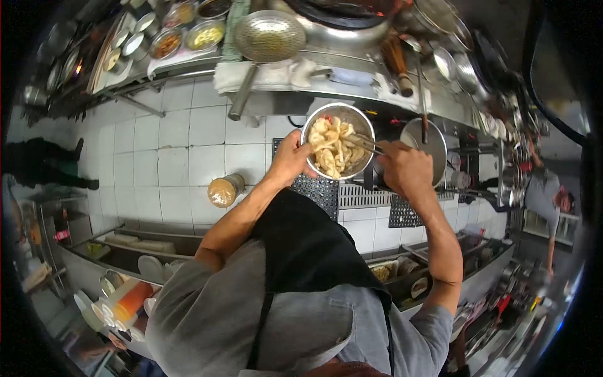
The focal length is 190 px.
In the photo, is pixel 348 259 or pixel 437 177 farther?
pixel 437 177

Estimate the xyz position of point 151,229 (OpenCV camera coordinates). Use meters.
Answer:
(-1.100, 0.357, 1.100)

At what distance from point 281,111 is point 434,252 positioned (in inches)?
48.55

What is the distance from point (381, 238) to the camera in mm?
1412

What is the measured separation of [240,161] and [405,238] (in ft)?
4.76

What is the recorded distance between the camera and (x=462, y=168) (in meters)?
1.42

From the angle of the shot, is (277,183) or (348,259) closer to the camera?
(348,259)

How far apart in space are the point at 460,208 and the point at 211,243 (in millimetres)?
2056

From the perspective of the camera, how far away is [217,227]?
368mm

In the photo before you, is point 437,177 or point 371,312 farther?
point 437,177

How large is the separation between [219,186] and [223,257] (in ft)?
2.16

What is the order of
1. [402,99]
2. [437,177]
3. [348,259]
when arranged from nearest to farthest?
[348,259], [402,99], [437,177]

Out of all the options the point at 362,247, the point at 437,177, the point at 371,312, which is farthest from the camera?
the point at 362,247

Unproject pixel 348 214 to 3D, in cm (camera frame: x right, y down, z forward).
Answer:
(37.2, 24.3, 140.6)

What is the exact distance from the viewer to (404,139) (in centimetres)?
100.1

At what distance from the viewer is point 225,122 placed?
1213 millimetres

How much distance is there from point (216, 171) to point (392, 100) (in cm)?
113.0

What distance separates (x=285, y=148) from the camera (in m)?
0.38

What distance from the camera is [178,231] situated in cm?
115.0

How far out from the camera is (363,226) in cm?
140.7

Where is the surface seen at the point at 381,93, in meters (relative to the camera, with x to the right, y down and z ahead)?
(0.275, -0.294, 0.554)

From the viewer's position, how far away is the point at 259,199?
1.209ft

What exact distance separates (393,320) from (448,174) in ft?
5.15
